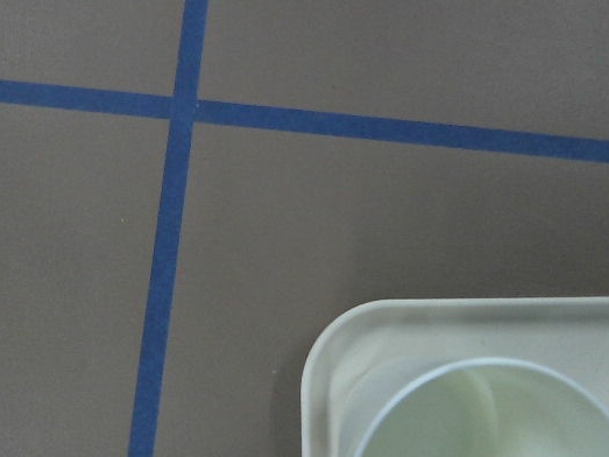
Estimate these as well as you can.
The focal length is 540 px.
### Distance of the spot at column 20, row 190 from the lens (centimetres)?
21.5

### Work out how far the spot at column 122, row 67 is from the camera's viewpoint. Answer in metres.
0.224

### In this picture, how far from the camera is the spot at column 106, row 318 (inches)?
8.4

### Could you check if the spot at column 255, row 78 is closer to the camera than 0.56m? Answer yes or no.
Yes.

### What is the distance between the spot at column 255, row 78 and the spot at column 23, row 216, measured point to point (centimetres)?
11.1

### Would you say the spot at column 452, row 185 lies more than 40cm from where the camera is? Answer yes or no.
No.

